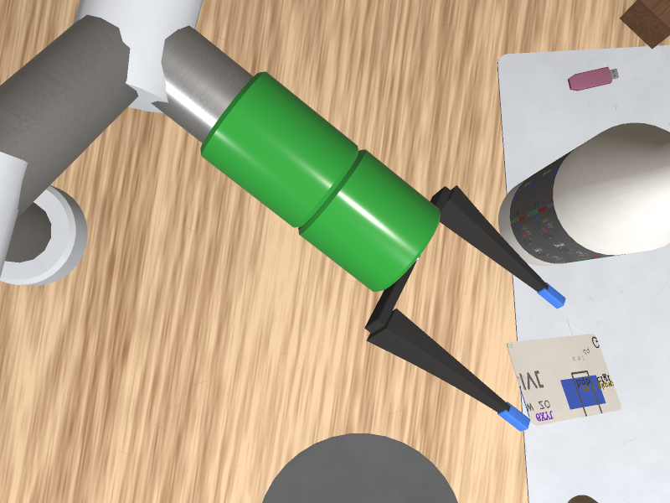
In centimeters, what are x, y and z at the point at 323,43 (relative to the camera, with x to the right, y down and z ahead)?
(-1.0, -18.1, 60.7)

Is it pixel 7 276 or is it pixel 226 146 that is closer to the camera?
pixel 226 146

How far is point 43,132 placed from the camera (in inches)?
13.36

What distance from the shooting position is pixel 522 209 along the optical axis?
1.695 ft

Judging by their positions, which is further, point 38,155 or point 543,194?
point 543,194

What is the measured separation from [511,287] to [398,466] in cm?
17.7

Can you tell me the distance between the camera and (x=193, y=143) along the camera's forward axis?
1.971ft

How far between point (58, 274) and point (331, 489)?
0.286 meters

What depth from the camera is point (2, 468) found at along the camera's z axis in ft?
1.911

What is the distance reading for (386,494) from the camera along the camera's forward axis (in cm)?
57.7

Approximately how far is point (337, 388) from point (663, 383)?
0.273 meters

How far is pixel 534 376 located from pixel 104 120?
0.302 m

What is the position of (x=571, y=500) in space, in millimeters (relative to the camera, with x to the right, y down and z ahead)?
(196, 205, 575)

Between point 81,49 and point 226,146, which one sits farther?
point 226,146

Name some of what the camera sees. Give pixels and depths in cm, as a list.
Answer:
- card (563, 378): 45.8 cm

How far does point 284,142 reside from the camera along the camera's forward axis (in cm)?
39.3

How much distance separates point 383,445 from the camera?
0.568 metres

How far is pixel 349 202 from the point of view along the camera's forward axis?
399 mm
